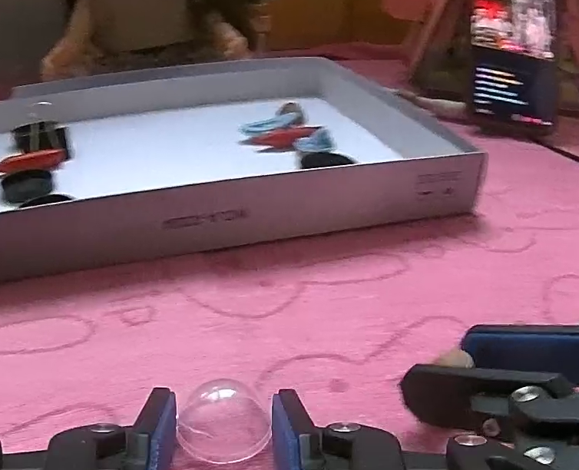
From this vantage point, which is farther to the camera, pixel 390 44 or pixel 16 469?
pixel 390 44

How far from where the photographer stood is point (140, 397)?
0.595 feet

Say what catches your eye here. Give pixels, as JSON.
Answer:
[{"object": "clear plastic dome", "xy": [223, 423]}]

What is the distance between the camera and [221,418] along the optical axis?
165mm

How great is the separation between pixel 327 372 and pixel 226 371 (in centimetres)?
3.5

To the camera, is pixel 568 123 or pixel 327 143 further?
pixel 568 123

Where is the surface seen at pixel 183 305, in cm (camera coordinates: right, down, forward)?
(-4.2, 2.8, 22.6)

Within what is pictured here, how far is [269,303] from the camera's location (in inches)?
9.08

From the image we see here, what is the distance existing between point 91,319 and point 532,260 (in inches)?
8.20

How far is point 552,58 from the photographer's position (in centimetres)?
42.0

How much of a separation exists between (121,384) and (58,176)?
7.32 inches

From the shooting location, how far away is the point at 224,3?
0.505 metres

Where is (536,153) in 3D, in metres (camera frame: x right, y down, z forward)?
(0.187, -0.063, 0.403)

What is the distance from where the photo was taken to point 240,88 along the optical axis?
460mm

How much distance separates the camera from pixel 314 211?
269 mm

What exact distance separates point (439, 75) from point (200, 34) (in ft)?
0.718

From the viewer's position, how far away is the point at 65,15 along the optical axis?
506 millimetres

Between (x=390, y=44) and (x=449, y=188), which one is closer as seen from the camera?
(x=449, y=188)
